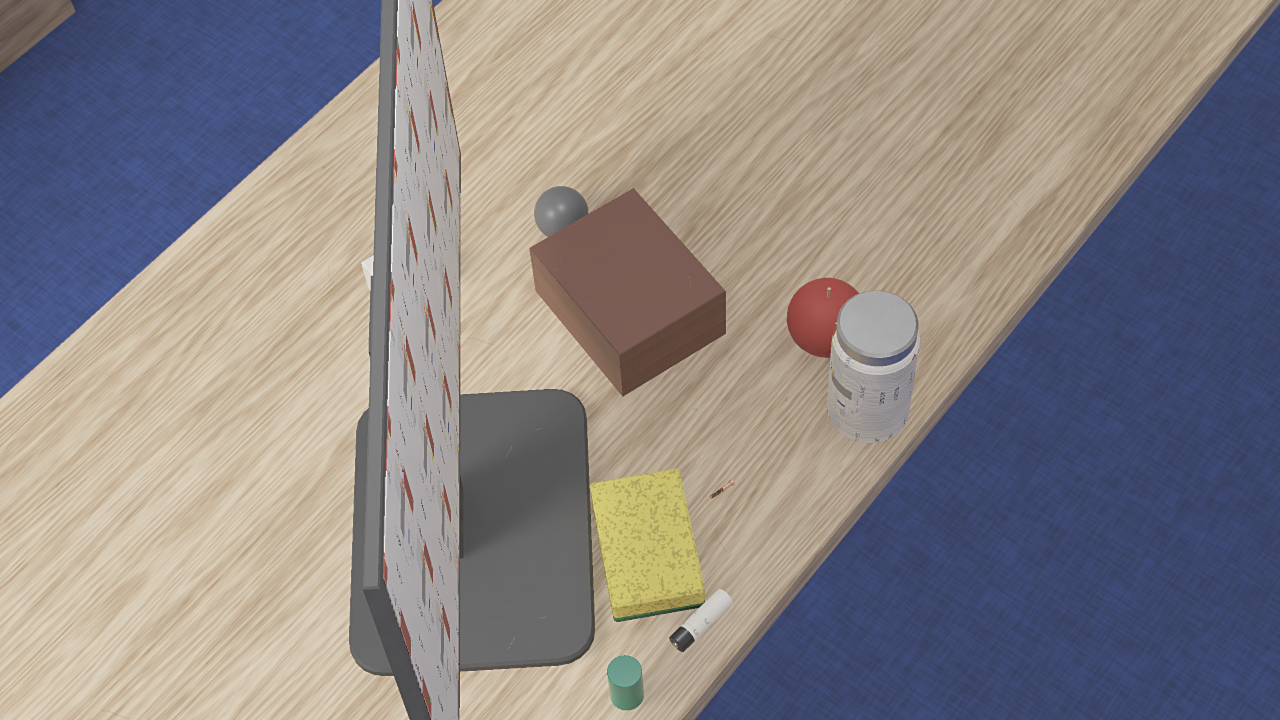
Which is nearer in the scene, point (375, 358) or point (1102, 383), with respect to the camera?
point (375, 358)

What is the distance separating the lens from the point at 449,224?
4.309ft

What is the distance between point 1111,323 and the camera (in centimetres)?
230.0

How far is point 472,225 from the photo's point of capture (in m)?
1.538

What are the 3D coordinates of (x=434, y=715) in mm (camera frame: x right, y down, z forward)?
(-113, 195, 1065)

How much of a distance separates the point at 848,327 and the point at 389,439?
1.527 ft

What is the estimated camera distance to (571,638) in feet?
4.366

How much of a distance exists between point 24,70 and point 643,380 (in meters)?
1.458

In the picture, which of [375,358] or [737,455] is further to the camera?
[737,455]

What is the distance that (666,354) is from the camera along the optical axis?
143.9 centimetres

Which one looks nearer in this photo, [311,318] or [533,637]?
[533,637]

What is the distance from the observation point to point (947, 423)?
2235 millimetres

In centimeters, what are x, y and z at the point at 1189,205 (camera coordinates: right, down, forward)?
(67.6, -19.0, 238.9)

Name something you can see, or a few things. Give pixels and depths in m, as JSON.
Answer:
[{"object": "monitor", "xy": [418, 436], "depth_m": 1.070}, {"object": "jar", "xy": [872, 366], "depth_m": 1.331}]

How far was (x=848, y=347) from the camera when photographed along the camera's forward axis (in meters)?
1.325

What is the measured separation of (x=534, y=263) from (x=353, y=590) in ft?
0.930

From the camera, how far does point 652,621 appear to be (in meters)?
1.346

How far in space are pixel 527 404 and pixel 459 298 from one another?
4.59 inches
